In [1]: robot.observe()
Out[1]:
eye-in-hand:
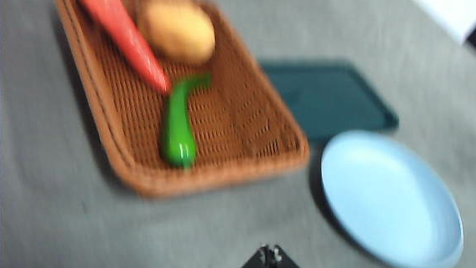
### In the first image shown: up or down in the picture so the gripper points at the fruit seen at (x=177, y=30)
Up

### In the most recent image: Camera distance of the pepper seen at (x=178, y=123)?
375 mm

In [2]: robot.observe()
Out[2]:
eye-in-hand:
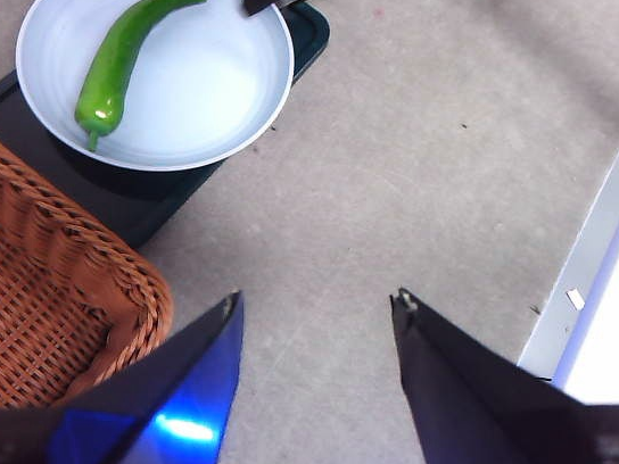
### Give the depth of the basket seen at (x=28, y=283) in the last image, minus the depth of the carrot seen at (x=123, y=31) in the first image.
-64 mm

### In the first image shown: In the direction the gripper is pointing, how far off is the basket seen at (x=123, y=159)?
172 mm

